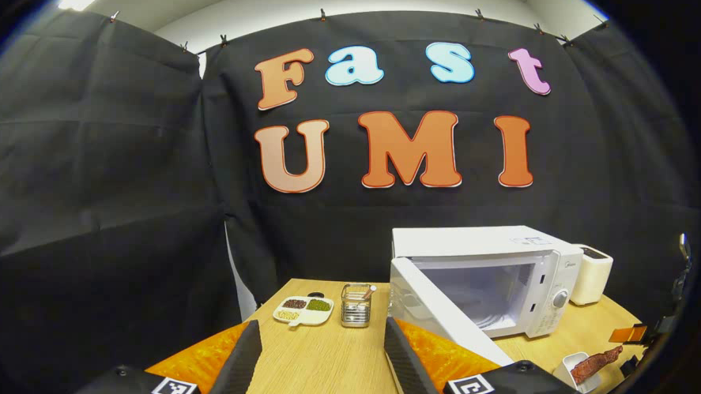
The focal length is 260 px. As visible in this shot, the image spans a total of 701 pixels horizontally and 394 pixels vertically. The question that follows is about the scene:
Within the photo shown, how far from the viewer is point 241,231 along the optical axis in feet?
3.42

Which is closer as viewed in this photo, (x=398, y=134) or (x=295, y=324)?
(x=295, y=324)

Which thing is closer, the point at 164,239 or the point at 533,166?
the point at 164,239

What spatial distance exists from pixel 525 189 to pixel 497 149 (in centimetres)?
19.7

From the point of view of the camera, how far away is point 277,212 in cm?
99.4

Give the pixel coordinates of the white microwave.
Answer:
[485,275]

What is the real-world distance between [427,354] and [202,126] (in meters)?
1.24

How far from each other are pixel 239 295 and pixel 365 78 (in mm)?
1229

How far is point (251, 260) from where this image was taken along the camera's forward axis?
1.07 meters

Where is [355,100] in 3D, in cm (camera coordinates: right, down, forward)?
(2.7, -41.8, 90.4)

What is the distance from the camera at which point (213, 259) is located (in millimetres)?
892

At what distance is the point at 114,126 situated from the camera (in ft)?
1.71

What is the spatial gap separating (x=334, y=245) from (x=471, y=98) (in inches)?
33.05

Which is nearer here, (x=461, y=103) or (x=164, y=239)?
(x=164, y=239)

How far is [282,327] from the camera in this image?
54.2cm

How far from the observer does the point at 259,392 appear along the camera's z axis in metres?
0.30

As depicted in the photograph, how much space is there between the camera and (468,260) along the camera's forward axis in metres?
0.37

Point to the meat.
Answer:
(590,365)

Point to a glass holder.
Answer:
[355,305]

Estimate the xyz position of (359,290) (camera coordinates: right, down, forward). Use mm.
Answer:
(28, 280, 626)
